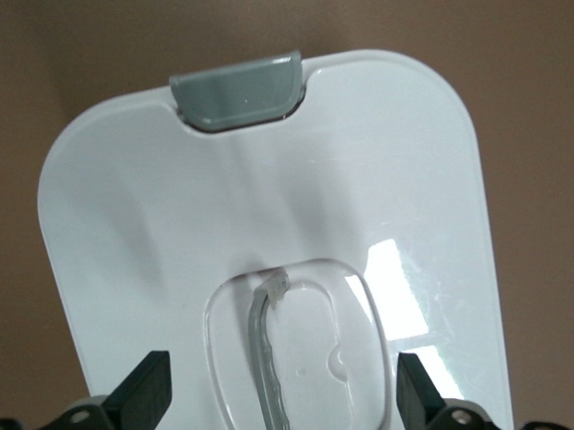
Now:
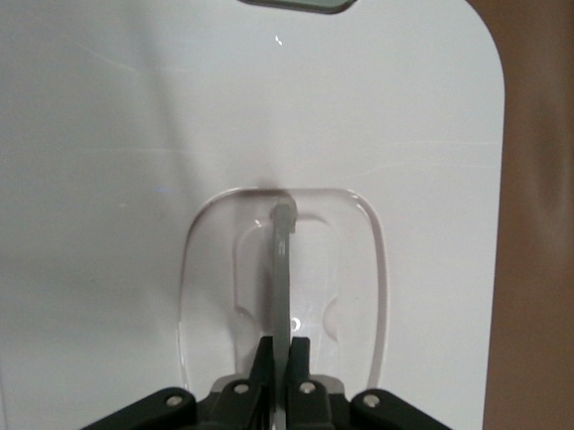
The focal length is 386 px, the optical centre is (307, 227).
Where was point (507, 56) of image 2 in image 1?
out of view
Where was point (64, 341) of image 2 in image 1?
out of view
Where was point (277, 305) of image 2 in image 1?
moved
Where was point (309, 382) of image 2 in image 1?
on the gripper
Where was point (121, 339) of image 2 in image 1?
out of view
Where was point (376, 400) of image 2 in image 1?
on the gripper
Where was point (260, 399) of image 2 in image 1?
on the gripper
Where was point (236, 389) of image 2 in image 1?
on the gripper
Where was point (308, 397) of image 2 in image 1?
on the gripper
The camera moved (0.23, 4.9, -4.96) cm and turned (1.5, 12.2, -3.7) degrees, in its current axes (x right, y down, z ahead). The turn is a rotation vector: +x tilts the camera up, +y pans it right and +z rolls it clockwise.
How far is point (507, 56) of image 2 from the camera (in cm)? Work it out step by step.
In image 1: out of view, so can't triangulate
Estimated depth ≈ 45.9 cm
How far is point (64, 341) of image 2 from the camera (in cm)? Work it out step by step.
In image 1: out of view, so can't triangulate
Estimated depth ≈ 14.8 cm
